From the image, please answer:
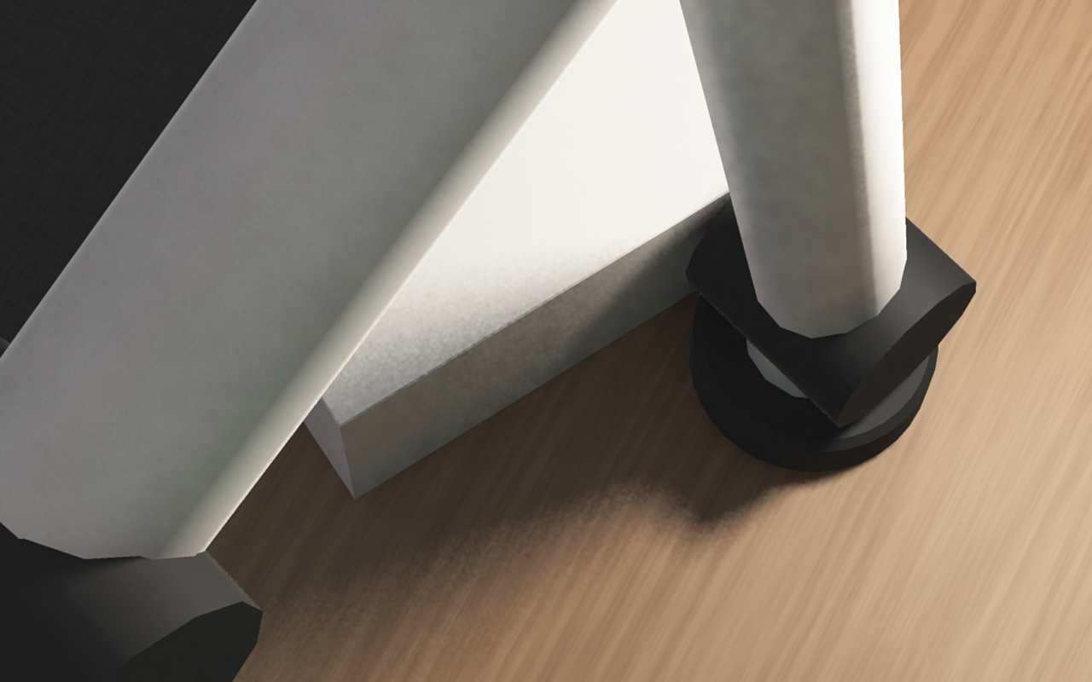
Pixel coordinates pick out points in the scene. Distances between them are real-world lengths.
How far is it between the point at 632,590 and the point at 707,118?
21.0cm

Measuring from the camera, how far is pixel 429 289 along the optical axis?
107.0 centimetres

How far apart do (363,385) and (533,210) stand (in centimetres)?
10.6

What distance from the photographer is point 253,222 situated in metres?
0.542

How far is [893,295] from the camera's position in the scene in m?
1.030

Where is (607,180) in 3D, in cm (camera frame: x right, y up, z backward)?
(2.7, 6.9, -108.9)

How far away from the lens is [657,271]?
1.120m

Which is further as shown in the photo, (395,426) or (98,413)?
(395,426)

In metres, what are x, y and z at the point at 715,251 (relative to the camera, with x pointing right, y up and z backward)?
(0.071, 0.037, -1.057)

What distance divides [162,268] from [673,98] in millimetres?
579

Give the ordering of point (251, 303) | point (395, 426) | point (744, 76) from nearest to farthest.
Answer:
point (251, 303) → point (744, 76) → point (395, 426)

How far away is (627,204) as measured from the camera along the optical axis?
1.085m

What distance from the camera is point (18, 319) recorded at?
1907 millimetres

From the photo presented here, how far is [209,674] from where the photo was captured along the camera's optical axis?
60.4 centimetres

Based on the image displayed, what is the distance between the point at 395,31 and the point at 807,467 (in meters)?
0.633

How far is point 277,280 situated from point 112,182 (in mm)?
1435

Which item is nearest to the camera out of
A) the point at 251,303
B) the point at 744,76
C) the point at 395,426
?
the point at 251,303

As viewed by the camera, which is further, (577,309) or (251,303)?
(577,309)

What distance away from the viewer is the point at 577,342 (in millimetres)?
1137

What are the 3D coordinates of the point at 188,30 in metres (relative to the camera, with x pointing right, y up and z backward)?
(-0.281, 0.245, -1.999)

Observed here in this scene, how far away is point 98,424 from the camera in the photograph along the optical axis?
0.555m

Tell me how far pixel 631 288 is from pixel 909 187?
161mm
